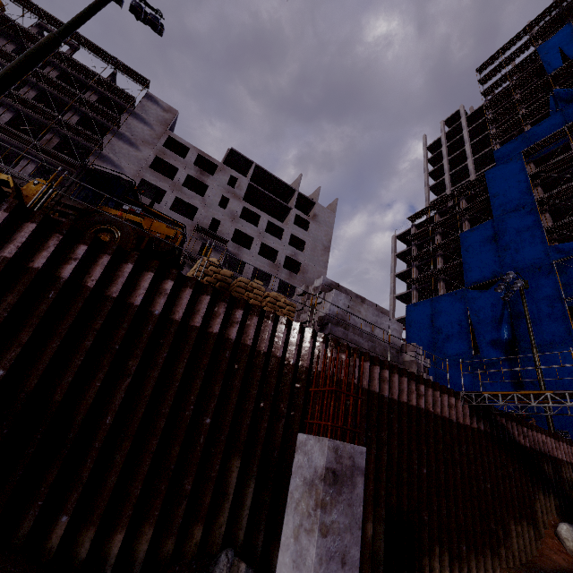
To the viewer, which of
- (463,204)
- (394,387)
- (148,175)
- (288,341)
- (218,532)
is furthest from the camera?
(463,204)

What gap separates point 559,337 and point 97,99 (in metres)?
52.8

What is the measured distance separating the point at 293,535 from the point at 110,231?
9.43 metres

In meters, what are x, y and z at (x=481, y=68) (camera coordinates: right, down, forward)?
(36.34, -40.69, 53.47)

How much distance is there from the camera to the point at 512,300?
92.7ft

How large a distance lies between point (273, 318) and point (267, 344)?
2.66 feet

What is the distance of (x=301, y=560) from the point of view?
9.43ft

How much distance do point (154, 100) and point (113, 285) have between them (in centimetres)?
4125

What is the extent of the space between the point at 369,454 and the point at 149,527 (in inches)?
248

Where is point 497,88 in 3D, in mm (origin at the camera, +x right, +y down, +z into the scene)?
(36061, -33917, 49000)

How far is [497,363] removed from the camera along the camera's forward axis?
27125 millimetres

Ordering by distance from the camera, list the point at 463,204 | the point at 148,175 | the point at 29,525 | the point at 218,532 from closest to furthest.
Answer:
the point at 29,525
the point at 218,532
the point at 148,175
the point at 463,204

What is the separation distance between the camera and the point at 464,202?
40.3 metres

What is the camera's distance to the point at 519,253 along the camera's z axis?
29484 mm

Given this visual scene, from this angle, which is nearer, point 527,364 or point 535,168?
point 527,364

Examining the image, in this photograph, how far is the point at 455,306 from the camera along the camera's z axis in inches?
1304

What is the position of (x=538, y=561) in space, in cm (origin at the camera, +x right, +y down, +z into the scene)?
(990, 1082, 1126)

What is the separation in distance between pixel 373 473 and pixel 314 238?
38820 mm

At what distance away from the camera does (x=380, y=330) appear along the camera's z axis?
12.0 meters

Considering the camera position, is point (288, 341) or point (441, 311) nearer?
point (288, 341)

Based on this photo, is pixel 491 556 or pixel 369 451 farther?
pixel 491 556

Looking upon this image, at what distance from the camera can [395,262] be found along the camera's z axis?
4781cm

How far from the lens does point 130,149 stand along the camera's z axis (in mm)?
33438
